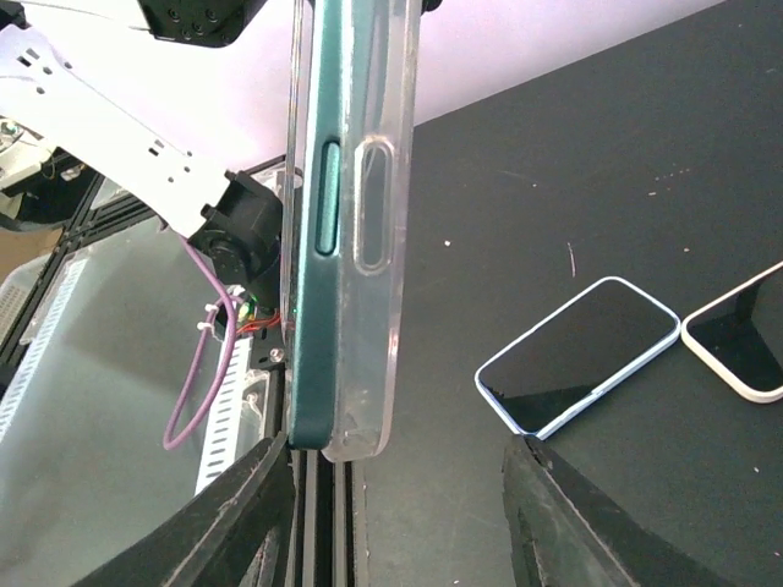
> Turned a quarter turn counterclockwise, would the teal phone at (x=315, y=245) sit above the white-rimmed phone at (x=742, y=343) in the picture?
no
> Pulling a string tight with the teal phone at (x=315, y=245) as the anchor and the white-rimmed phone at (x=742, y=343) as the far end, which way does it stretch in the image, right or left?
right
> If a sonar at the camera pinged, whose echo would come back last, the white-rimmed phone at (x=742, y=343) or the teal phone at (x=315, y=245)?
the white-rimmed phone
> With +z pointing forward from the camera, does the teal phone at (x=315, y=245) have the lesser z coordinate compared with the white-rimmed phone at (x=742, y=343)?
yes
